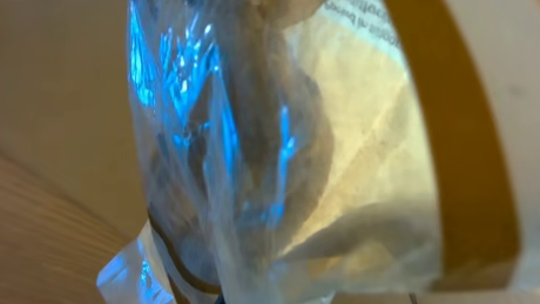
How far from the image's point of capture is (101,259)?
433 millimetres

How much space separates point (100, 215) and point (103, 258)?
0.05 m

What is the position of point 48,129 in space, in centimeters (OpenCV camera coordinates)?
(-20.9, -2.1, 35.3)

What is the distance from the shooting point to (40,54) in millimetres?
314

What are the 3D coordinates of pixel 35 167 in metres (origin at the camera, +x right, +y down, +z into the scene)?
(-0.225, 0.015, 0.361)

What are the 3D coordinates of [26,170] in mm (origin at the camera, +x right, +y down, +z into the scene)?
(-225, 17, 347)

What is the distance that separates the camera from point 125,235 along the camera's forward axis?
500 mm

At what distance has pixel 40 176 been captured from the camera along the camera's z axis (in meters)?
0.36

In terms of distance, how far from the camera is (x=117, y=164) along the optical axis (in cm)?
43.7

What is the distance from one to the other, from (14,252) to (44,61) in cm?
16.3

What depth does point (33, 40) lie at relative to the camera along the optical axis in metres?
0.30

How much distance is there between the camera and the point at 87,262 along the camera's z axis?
1.339 feet

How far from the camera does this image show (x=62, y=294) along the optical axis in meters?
0.36

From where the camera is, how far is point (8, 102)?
316 mm
